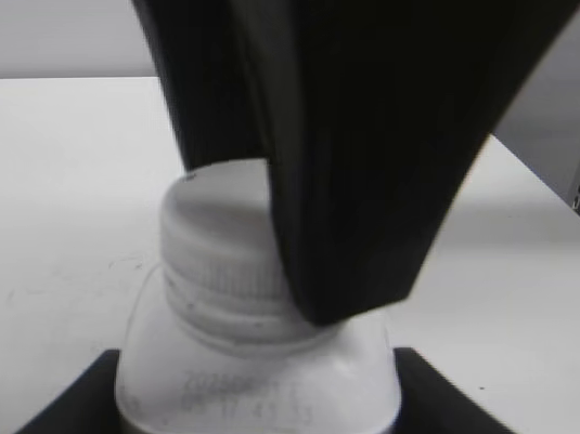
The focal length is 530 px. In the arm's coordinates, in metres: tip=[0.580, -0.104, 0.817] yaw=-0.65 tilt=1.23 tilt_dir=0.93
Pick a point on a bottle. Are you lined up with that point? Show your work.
Bottle: pixel (257, 415)
Where the gripper would land if lowered straight down: (258, 391)
Gap right in the image ≈ 0.000 m
Gap up in the image ≈ -0.018 m
Image right, in the arm's axes = (cos(yaw), sin(yaw)) = (cos(-0.65), sin(-0.65)) = (0.796, -0.605)
Image up, in the arm's axes = (-sin(yaw), cos(yaw)) = (0.605, 0.796)
Move = gap right × image right + gap up × image up = 0.000 × (0.796, -0.605) + (-0.018) × (0.605, 0.796) = (-0.011, -0.014) m
Goal = tip + move = (0.580, -0.104) + (-0.011, -0.014) = (0.569, -0.118) m
Length of the move = √((-0.011)² + (-0.014)²) = 0.018 m
Lined up (within 0.02 m)? 0.018 < 0.02, so yes
